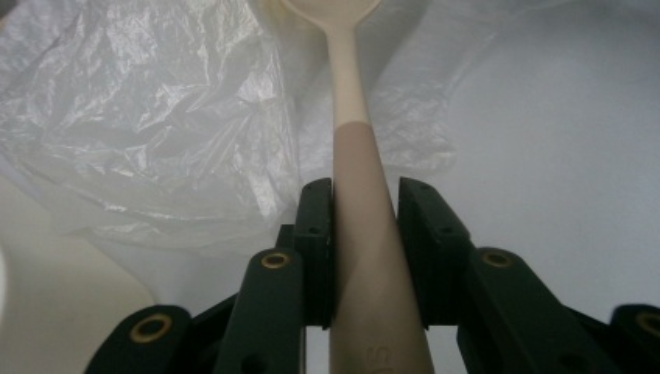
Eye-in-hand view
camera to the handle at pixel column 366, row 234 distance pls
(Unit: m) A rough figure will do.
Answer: about 0.08 m
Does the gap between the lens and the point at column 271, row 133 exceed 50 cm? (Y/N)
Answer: N
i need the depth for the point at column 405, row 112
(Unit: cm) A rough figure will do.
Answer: about 22 cm
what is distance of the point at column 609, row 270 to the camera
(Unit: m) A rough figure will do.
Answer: about 0.17 m
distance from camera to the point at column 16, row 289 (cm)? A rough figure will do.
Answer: about 11 cm
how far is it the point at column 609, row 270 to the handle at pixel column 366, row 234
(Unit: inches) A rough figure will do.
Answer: about 6 in
